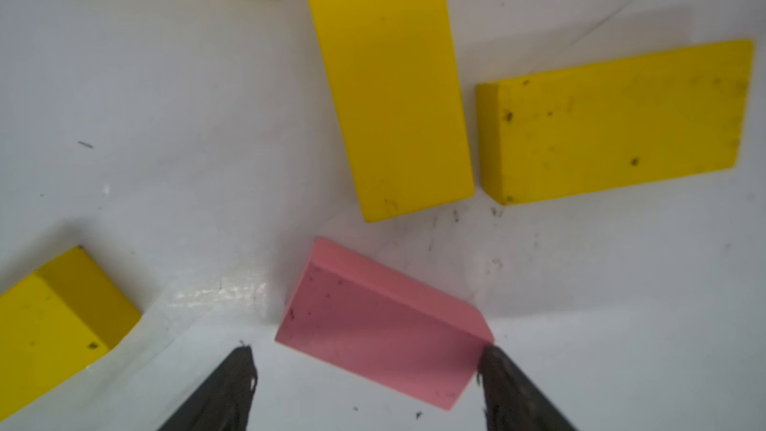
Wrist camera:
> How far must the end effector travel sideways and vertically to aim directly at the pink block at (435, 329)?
I'd say 2.0 cm right and 1.3 cm up.
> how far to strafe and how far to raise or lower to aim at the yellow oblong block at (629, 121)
The offset is 6.6 cm right and 6.7 cm up.
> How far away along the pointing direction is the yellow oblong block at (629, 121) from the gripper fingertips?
1.5 cm or so.
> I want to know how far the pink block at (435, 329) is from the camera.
9.2 cm, roughly.
